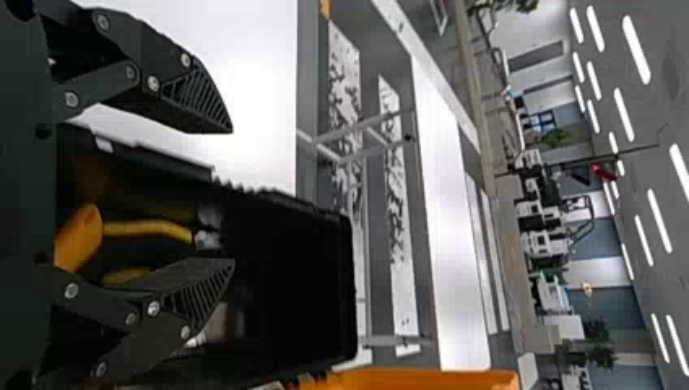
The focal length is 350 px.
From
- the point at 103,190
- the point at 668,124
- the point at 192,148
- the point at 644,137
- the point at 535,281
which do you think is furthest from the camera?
the point at 535,281

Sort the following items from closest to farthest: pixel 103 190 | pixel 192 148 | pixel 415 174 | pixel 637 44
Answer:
pixel 103 190 < pixel 192 148 < pixel 415 174 < pixel 637 44

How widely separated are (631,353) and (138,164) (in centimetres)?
1372.3

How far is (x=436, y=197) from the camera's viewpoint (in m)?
1.299

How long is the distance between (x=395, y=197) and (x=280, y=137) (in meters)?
2.277

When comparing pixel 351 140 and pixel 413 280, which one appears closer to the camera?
pixel 351 140

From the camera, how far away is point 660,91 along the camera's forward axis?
16.538 ft

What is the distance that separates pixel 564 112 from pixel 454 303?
12.103 metres

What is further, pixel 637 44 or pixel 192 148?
pixel 637 44

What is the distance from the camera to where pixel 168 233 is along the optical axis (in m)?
0.388

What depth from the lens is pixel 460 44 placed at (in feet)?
22.471

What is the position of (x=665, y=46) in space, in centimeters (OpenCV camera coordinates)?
(412.3, -192.7, 459.0)

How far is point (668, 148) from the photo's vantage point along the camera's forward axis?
5.289 meters

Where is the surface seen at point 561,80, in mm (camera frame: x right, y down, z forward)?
(6715, -3597, 11131)

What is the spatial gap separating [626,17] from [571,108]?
5.852 m

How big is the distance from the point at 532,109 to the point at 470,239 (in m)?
11.709

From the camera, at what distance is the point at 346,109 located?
7.884ft

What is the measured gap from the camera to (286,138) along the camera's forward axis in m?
0.623

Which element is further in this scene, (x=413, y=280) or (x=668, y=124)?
(x=668, y=124)

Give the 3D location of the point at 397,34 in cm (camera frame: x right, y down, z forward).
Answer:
(49.5, -166.4, 368.9)

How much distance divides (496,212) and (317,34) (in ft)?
16.714

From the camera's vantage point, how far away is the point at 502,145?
7.854 m

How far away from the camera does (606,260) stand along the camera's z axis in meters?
10.499
